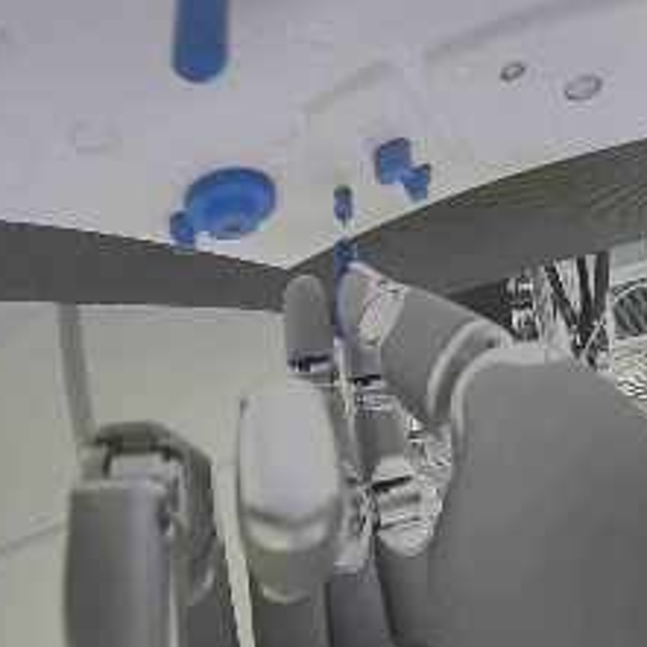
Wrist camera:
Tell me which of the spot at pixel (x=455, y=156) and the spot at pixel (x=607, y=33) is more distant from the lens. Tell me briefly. Probably the spot at pixel (x=455, y=156).
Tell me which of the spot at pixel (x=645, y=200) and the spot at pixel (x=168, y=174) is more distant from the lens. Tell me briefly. Probably the spot at pixel (x=645, y=200).
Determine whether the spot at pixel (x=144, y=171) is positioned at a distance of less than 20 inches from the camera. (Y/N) Y.
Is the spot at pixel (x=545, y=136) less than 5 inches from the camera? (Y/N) N.
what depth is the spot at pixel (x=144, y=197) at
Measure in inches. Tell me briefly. Close to 10.1 inches.
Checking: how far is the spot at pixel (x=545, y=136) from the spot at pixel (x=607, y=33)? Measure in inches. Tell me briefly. About 3.8 inches.
